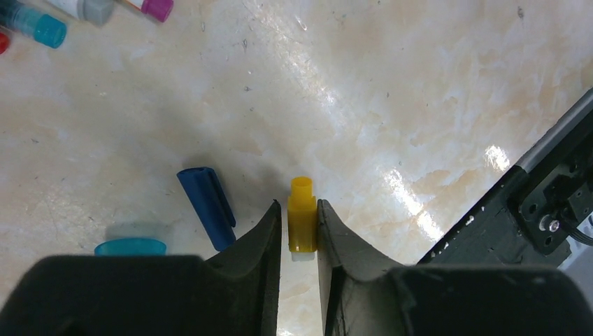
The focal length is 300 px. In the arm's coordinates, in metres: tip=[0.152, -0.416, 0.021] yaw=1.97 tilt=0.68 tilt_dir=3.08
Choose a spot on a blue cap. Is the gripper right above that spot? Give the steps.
Blue cap: at (198, 178)
Going straight down, the gripper lands at: (296, 202)
Gap right in the picture ≈ -0.047 m
Gap up in the picture ≈ 0.021 m
Picture right, in the arm's axes = (cos(yaw), sin(yaw)) = (cos(1.97), sin(1.97)) = (-0.389, 0.921)
Picture up, in the arm's axes = (-sin(yaw), cos(yaw)) = (-0.921, -0.389)
Move = gap right × picture right + gap up × picture up = -0.047 × (-0.389, 0.921) + 0.021 × (-0.921, -0.389) = (-0.001, -0.051) m
New position = tip + move = (0.152, -0.416) + (-0.001, -0.051) = (0.151, -0.467) m
Distance to move = √((-0.001)² + (-0.051)²) = 0.051 m
Lined up (within 0.02 m)? 0.051 ≥ 0.02, so no
